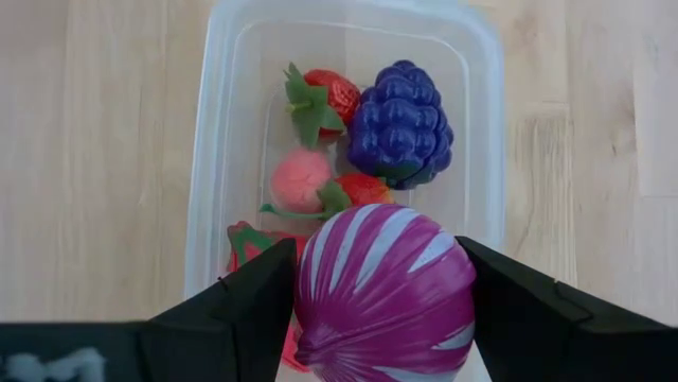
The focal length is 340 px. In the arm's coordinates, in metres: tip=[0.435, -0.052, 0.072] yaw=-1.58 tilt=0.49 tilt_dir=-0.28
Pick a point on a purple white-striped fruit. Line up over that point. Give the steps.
Purple white-striped fruit: at (384, 292)
Spot straight below the gripper: (373, 252)
Offset right in the image ≈ -0.005 m (as if seen from straight overhead; perspective puts the point's pixel right of the landing spot)
Offset up in the image ≈ -0.007 m
Image right, in the arm's axes = (cos(yaw), sin(yaw)) = (cos(-1.58), sin(-1.58)) = (-0.009, -1.000)
Image up, in the arm's axes = (-sin(yaw), cos(yaw)) = (1.000, -0.009)
Move = offset right · image right + offset up · image up = -0.005 · (-0.009, -1.000) + (-0.007) · (1.000, -0.009) = (-0.007, 0.005) m
Target = tip + move = (0.435, -0.052) + (-0.007, 0.005) = (0.428, -0.047) m
Length of the move = √((-0.007)² + 0.005²) = 0.009 m
Lined up to begin with (within 0.02 m)? 0.009 < 0.02, so yes
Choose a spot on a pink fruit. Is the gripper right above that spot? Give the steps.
Pink fruit: at (300, 177)
Spot straight below the gripper: (373, 252)
Offset right in the image ≈ -0.022 m
Offset up in the image ≈ 0.031 m
Image right, in the arm's axes = (cos(yaw), sin(yaw)) = (cos(-1.58), sin(-1.58)) = (-0.009, -1.000)
Image up, in the arm's axes = (-sin(yaw), cos(yaw)) = (1.000, -0.009)
Move = offset right · image right + offset up · image up = -0.022 · (-0.009, -1.000) + 0.031 · (1.000, -0.009) = (0.031, 0.022) m
Target = tip + move = (0.435, -0.052) + (0.031, 0.022) = (0.466, -0.030) m
Length of the move = √(0.031² + 0.022²) = 0.038 m
Lined up (within 0.02 m)? 0.038 ≥ 0.02, so no
